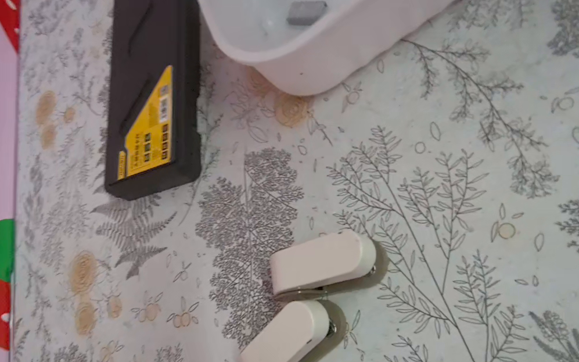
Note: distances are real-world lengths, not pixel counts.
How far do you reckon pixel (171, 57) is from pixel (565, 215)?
around 0.281 meters

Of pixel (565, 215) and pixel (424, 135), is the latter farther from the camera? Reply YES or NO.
YES

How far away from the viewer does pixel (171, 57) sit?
around 0.325 meters

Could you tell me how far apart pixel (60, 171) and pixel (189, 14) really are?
around 0.209 meters

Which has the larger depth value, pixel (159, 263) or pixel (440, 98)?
pixel (159, 263)

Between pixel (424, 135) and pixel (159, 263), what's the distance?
around 0.211 meters

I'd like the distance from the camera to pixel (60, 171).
around 0.401 meters

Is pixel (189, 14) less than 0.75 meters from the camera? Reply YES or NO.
YES

